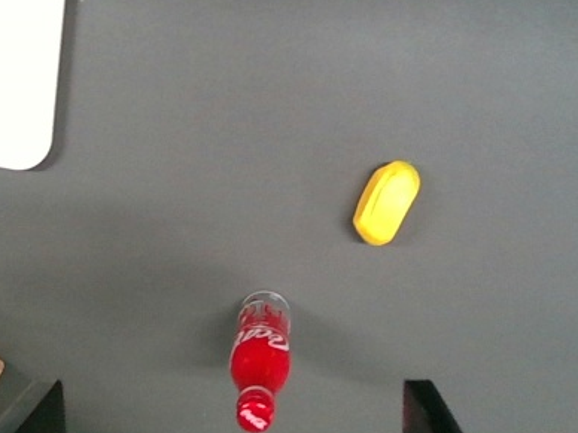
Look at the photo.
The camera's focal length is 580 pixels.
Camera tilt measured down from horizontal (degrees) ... 76°
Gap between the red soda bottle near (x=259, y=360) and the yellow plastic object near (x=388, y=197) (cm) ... 10 cm
